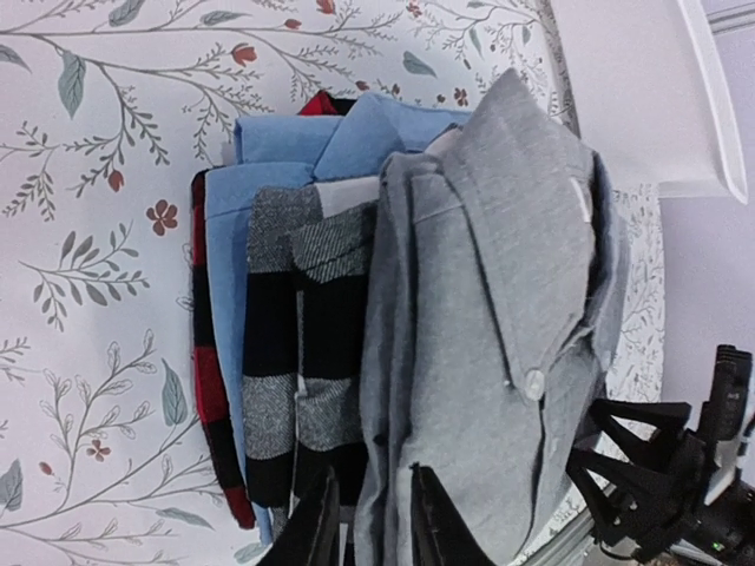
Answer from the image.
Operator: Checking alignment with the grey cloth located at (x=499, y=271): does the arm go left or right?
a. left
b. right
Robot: b
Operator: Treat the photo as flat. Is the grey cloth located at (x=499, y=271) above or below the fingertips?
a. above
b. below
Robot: a
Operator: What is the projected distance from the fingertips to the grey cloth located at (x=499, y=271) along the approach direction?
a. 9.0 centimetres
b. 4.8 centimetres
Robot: b
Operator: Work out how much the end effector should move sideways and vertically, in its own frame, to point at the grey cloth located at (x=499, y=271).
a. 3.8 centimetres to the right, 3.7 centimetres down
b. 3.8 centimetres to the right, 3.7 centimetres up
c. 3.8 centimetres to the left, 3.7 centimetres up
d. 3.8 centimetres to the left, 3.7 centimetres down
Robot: b
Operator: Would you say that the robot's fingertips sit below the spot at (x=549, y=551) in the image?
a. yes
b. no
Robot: b
